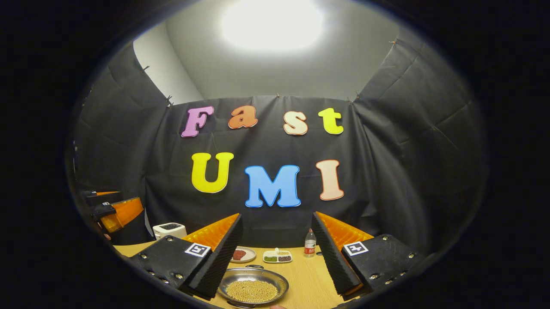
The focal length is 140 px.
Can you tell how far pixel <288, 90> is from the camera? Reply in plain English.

From where the picture was taken, pixel <288, 90> is about 238.4 cm away.

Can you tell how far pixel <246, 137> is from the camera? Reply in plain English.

From where the picture was taken, pixel <246, 137> is about 99.8 cm away.

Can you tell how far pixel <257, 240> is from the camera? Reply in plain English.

From where the picture was taken, pixel <257, 240> is about 74.6 cm away.

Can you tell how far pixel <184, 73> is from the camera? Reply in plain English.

From where the picture was taken, pixel <184, 73> is about 167.0 cm away.

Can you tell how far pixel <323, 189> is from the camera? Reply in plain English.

From where the picture was taken, pixel <323, 189> is about 85.1 cm away.

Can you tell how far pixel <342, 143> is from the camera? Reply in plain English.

From where the picture was taken, pixel <342, 143> is about 95.9 cm away.

